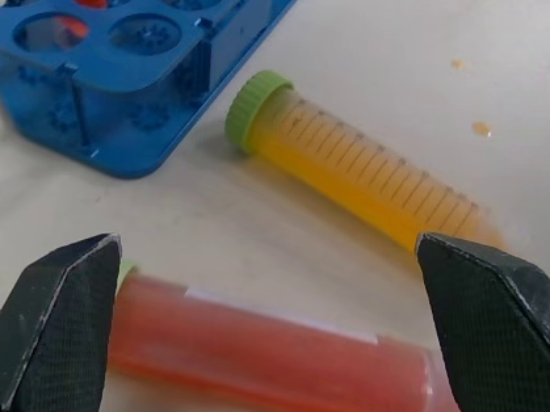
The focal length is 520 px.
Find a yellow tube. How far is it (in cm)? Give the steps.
Location: (278, 126)
Edge pixels: (345, 207), (384, 147)
Apparent size = sqrt((384 - 345)^2 + (207 - 147)^2) = 72 px
Actual size ≈ 2.8 cm
Distance from the camera = focal length * actual size / apparent size = 520 * 2.8 / 72 = 20.2 cm
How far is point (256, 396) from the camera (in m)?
0.151
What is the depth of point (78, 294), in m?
0.079
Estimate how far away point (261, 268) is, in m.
0.183
